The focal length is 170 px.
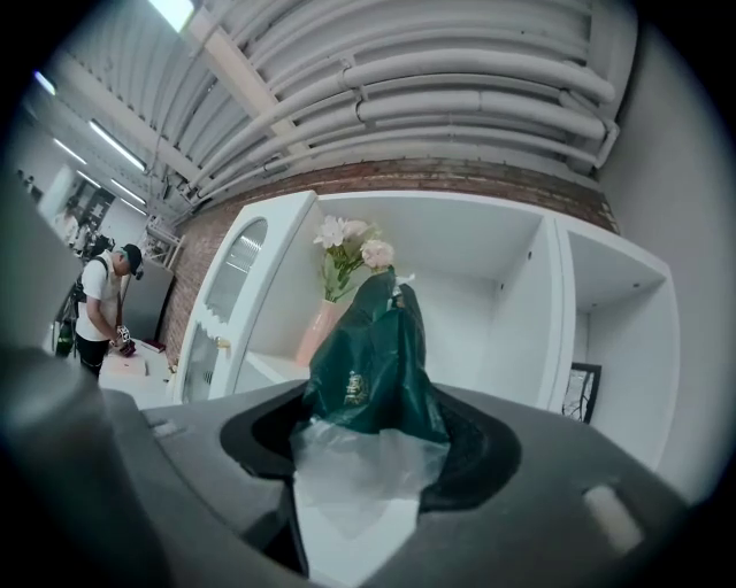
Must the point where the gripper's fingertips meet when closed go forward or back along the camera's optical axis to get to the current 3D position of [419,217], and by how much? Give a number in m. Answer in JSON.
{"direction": "forward", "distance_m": 0.195}

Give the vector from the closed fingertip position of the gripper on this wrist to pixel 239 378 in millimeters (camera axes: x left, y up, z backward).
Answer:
(220, -100, -142)

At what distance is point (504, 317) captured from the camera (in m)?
0.272

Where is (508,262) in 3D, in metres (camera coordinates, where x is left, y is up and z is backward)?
(-0.290, 0.062, -0.296)

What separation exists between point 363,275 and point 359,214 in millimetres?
126

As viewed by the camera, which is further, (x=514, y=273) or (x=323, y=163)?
(x=323, y=163)

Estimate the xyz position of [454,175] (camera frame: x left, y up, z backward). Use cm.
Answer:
(-40.4, 54.6, -66.3)

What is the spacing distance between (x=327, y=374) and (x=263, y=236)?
1.245 ft

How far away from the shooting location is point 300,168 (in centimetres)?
112.3

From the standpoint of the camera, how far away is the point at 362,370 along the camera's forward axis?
0.086 metres

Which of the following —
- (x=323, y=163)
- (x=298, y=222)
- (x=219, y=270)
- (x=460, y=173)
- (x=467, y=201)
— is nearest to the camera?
(x=467, y=201)

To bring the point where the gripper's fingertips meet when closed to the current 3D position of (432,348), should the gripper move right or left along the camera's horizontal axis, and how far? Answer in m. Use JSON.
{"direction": "right", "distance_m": 0.150}

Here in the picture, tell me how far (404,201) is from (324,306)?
0.823 feet

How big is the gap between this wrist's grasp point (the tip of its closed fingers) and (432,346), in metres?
0.302

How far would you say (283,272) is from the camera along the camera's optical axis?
30.3 cm

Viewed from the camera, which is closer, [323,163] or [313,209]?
[313,209]

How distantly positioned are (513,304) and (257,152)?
1662mm

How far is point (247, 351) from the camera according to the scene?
26.1 cm

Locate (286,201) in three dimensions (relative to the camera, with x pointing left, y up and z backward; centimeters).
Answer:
(18.5, 20.9, -35.0)

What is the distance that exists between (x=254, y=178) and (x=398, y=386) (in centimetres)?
190.2

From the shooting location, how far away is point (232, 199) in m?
1.606

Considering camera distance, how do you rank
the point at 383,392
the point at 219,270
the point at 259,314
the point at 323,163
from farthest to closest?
the point at 323,163, the point at 219,270, the point at 259,314, the point at 383,392

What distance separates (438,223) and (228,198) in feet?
8.655

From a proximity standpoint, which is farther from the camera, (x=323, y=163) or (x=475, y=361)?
(x=323, y=163)

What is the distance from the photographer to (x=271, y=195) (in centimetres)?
116.8

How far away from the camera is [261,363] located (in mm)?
238

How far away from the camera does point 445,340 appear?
35.6cm
